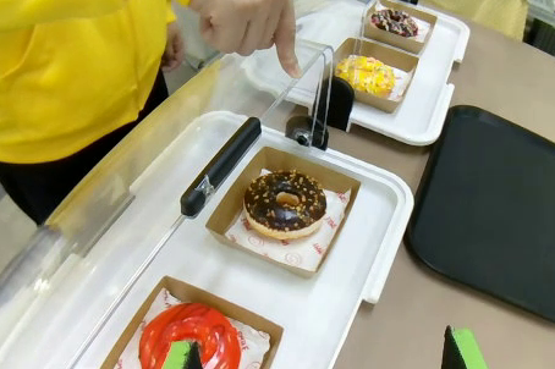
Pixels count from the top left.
[request] width of the chocolate donut at (284, 199)?
a) 0.8 in b) 1.3 in c) 3.6 in d) 2.2 in
[reply] c
[request] Work out which of the black tray at (501, 211) and the red donut at (194, 321) is closer to the camera.
a) the red donut b) the black tray
[reply] a
[request] How far apart are the small square brown cardboard holder at (188, 293) and the chocolate donut at (284, 199) in real space, point to point?
a) 3.1 in b) 11.9 in c) 6.0 in
[reply] c
